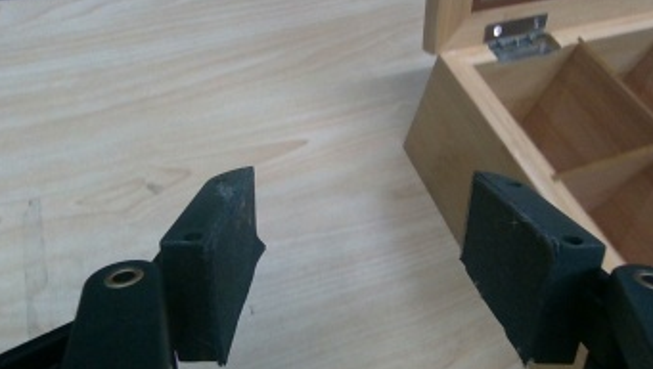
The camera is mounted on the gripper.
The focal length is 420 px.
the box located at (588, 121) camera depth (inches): 8.8
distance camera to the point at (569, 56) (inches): 8.7
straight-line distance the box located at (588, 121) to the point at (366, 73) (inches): 5.6
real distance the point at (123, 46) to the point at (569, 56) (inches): 11.2
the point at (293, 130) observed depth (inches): 10.4
